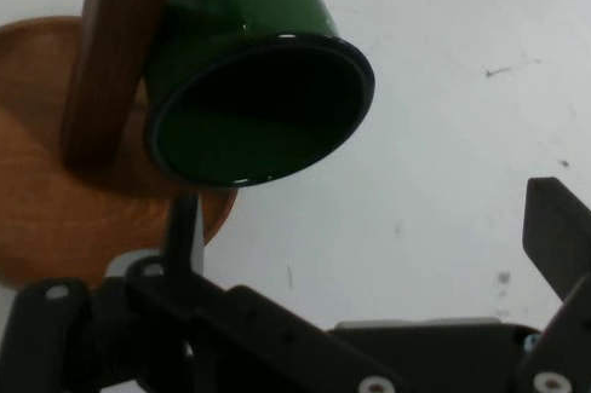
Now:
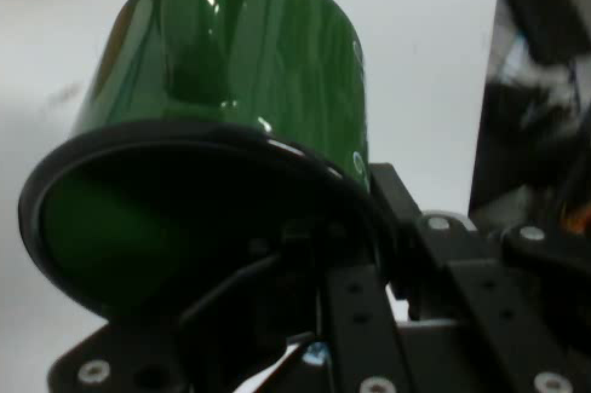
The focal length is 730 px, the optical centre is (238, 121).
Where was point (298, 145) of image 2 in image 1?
moved
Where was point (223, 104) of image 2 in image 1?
moved
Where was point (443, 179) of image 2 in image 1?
out of view
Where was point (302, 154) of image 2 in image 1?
moved
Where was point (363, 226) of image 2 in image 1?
moved
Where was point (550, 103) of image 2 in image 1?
out of view
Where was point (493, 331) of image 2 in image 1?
on the gripper
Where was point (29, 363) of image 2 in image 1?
out of view
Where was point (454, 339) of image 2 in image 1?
on the gripper
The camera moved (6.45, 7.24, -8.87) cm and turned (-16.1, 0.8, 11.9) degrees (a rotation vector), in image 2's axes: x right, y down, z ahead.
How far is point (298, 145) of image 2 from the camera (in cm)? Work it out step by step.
In image 1: it moved, so can't triangulate
Depth by eye ~ 14.2 cm
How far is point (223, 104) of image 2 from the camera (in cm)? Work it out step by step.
In image 1: it moved, so can't triangulate
Depth by eye ~ 14.4 cm
